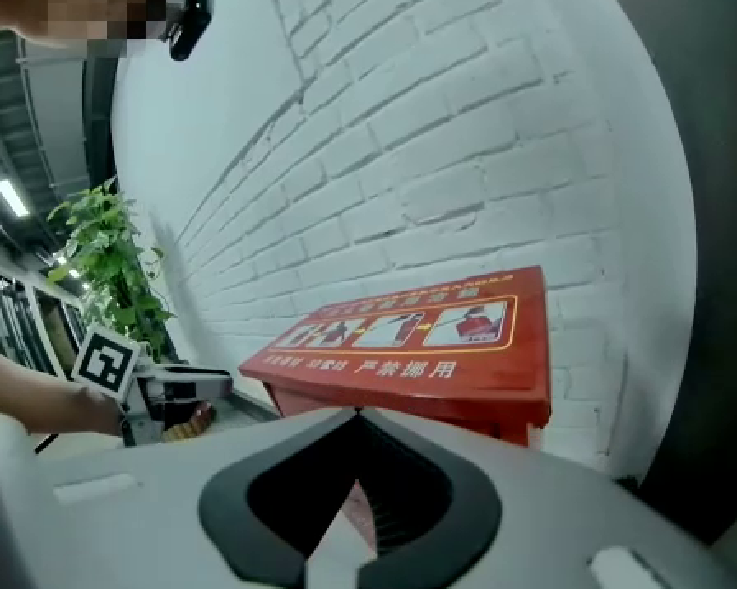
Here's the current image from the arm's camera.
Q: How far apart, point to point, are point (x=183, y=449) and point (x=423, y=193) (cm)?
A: 36 cm.
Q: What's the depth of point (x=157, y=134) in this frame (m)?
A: 0.81 m.
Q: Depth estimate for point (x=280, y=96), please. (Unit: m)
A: 0.39 m.
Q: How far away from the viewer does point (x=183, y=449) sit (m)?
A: 0.06 m.
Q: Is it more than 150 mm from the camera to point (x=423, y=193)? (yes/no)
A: Yes.
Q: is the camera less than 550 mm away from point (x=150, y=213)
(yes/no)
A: No.
